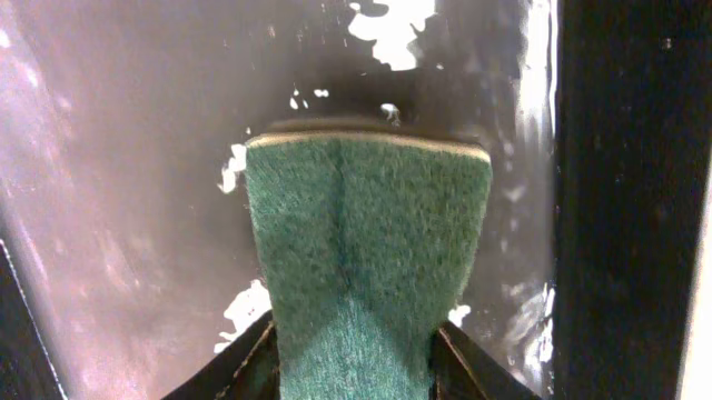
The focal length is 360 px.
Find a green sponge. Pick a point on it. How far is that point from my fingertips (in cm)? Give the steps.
Where the fingertips would meet: at (352, 331), depth ~ 9.5 cm
Green sponge: at (369, 199), depth ~ 8.0 cm
Forward = object depth - fingertip depth = 8.0 - 9.5 = -1.5 cm
Right of the fingertips ~ 0.4 cm
Down from the fingertips ~ -3.5 cm
Distance = sqrt(forward**2 + right**2 + down**2) = sqrt((-1.5)**2 + 0.4**2 + (-3.5)**2) = 3.8 cm
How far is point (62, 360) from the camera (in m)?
0.13
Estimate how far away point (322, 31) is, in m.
0.10
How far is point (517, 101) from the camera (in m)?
0.10
